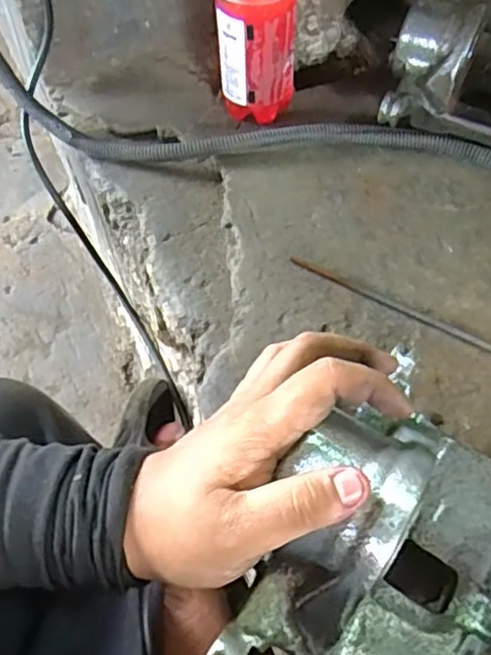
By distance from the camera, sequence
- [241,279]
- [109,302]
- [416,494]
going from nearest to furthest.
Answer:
[416,494] < [241,279] < [109,302]

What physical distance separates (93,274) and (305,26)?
1.130 feet

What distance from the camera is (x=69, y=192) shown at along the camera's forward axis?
2.528ft

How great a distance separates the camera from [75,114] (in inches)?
20.72

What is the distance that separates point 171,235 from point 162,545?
9.74 inches

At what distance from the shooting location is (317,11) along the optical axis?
1.727ft

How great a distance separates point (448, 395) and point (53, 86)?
0.420 m

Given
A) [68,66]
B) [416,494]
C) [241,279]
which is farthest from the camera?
[68,66]

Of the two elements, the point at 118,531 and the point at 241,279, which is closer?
the point at 118,531

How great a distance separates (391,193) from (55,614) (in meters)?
0.340

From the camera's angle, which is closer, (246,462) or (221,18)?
(246,462)

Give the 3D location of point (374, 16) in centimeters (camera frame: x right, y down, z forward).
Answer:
(13.9, -33.5, 66.1)

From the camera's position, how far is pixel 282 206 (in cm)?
44.4

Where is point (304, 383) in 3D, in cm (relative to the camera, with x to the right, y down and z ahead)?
(2.4, 2.3, 26.3)

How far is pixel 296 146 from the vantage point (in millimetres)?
475

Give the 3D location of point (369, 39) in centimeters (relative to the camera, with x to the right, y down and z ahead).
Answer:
(11.6, -27.0, 57.5)

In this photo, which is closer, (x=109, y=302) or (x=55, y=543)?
(x=55, y=543)

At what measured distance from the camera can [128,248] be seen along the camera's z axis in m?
0.480

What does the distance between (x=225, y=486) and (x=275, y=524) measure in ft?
0.082

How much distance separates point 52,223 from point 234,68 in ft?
1.255

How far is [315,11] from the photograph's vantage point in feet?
1.725

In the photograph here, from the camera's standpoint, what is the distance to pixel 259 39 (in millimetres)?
422

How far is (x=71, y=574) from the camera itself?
0.267 metres
